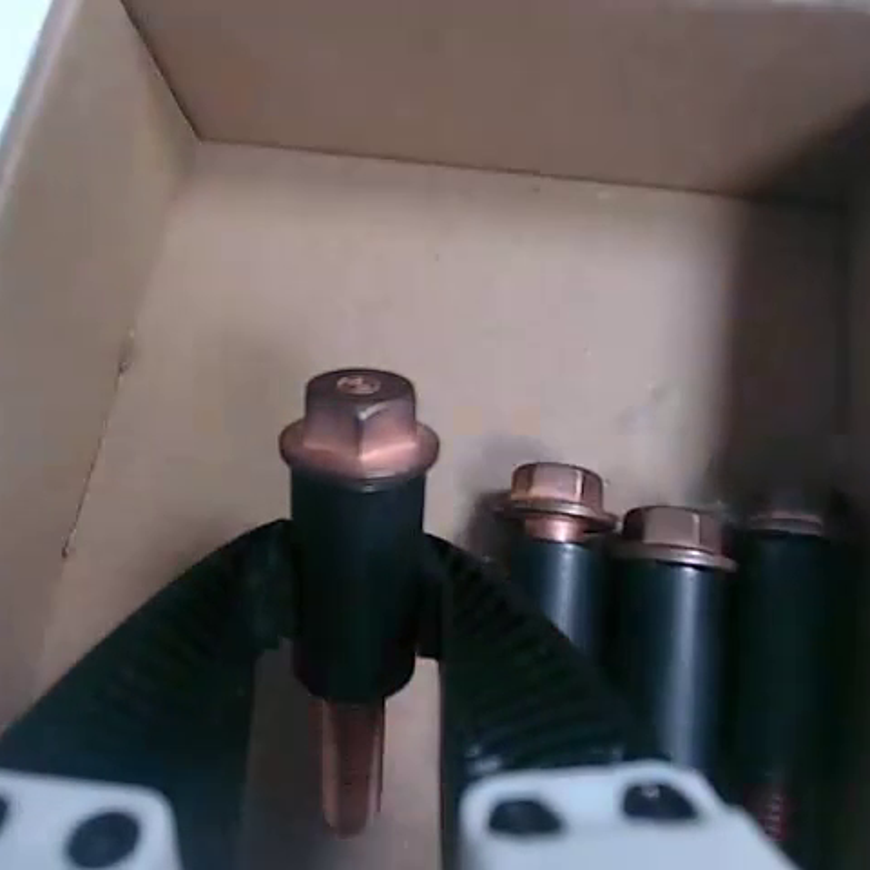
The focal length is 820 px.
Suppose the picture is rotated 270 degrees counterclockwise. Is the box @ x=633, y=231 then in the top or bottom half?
bottom
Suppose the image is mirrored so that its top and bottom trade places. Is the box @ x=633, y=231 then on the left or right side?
right
